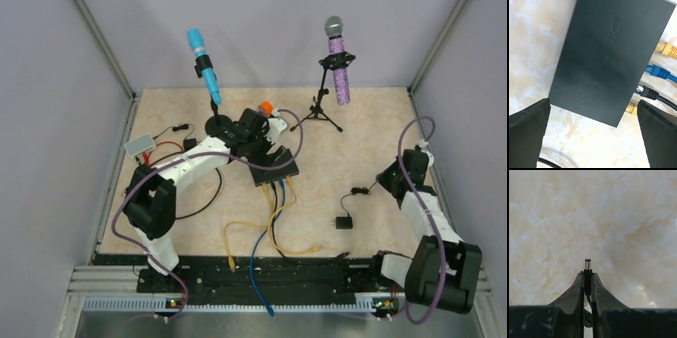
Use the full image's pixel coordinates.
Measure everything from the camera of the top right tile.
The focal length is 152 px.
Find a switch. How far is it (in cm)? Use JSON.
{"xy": [609, 59], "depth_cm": 17.5}
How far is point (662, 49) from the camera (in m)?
0.175
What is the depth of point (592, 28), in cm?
16.5
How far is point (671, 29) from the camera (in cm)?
18.3
